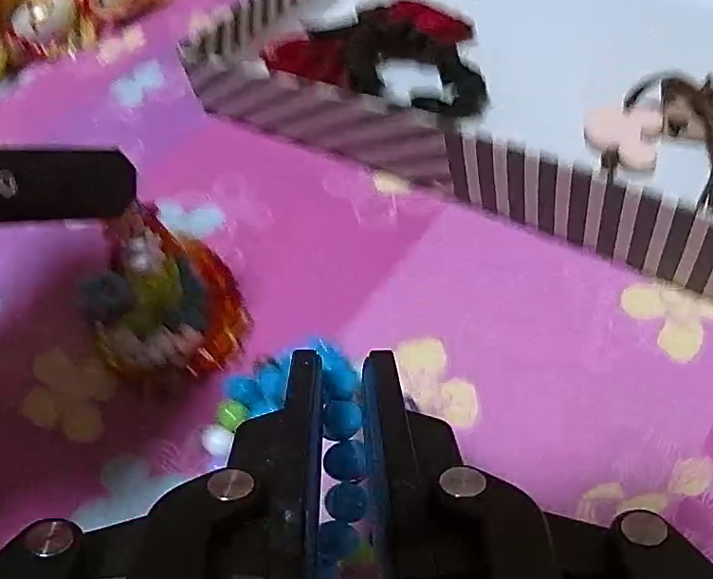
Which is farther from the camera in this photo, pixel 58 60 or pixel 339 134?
pixel 58 60

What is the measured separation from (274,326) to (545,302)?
8.9 centimetres

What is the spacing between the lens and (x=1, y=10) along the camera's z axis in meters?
0.344

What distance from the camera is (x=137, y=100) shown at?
300 mm

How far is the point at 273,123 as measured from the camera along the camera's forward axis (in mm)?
245

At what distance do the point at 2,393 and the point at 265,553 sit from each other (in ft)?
0.574

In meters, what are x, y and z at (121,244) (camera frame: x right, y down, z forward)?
(-0.066, -0.012, 0.155)

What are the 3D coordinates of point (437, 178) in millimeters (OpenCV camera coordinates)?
(29, -39, 205)

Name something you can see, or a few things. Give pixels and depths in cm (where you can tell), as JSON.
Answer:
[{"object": "orange beaded ornament", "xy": [172, 307], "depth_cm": 16.7}, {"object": "blue bead bracelet", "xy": [342, 461]}]

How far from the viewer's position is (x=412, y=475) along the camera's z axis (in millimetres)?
87

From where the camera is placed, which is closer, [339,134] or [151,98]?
[339,134]

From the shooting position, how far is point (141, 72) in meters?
0.321

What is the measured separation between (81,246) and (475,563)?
221mm

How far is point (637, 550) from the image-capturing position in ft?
0.218

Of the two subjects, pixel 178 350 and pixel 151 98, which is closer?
pixel 178 350

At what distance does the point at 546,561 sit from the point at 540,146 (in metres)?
0.184

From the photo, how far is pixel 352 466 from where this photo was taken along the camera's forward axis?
0.122 m

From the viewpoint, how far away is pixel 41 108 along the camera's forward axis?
0.325m
